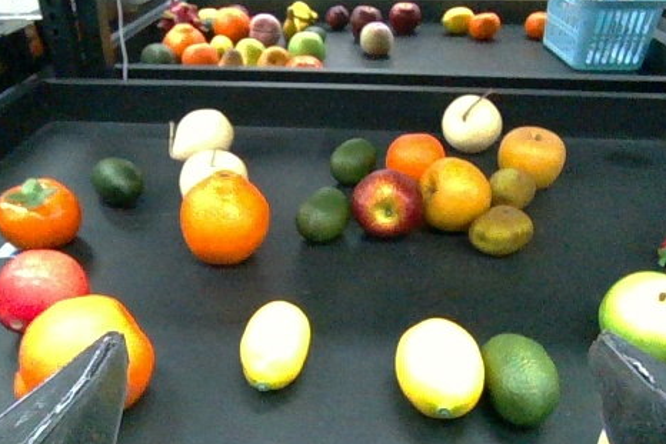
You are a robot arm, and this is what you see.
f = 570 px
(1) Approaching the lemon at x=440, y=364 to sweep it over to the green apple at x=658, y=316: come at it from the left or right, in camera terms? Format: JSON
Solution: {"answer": "left"}
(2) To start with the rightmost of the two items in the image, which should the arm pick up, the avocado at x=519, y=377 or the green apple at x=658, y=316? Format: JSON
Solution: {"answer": "the green apple"}
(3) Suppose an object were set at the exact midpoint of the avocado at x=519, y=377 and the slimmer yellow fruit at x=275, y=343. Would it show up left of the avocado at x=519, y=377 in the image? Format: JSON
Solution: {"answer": "yes"}
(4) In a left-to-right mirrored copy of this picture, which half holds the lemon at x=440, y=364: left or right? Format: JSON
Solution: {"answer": "left"}
